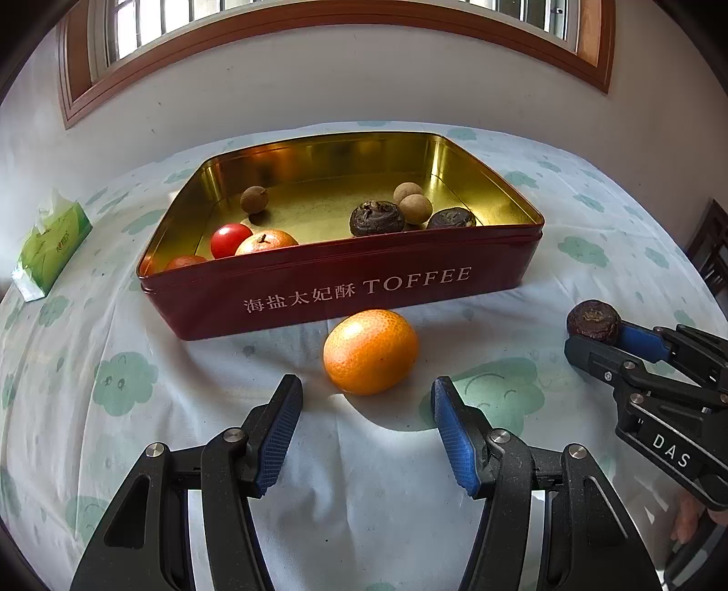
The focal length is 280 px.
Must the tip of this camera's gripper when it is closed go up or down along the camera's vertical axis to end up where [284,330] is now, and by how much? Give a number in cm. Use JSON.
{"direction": "up", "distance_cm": 2.2}

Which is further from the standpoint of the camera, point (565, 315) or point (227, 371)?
point (565, 315)

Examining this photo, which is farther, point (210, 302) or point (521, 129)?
point (521, 129)

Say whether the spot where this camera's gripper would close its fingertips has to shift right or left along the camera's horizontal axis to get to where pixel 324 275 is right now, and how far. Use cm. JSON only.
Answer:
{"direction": "left", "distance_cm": 1.9}

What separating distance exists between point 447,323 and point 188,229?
0.650 ft

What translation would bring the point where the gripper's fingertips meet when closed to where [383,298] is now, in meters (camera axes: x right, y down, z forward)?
(0.010, -0.040, 0.021)

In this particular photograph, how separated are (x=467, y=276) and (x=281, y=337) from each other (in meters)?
0.110

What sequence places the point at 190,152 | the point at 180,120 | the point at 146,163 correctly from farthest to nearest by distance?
the point at 146,163
the point at 180,120
the point at 190,152

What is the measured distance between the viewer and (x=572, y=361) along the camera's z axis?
0.130 metres

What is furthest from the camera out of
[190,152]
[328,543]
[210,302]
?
[190,152]

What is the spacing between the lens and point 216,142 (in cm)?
39.2

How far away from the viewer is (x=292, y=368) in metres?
0.135

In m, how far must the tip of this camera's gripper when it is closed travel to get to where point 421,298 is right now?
0.058

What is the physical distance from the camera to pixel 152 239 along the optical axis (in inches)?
4.97

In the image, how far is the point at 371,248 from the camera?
0.405 ft

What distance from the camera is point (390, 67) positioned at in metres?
0.428

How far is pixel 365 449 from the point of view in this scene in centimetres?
11.0

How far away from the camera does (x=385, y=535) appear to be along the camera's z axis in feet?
0.278

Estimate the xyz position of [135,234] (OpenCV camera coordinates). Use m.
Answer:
(-0.254, -0.081, 0.224)

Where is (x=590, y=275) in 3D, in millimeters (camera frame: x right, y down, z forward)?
(195, -28, 185)

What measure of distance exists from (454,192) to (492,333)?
0.540ft

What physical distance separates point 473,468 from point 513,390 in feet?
0.259

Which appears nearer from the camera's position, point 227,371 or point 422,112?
point 227,371

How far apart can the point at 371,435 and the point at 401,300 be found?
0.075m

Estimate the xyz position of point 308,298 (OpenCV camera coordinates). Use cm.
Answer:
(-2.9, -0.5, 13.9)

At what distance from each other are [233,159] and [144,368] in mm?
202

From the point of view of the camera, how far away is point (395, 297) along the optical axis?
153 mm
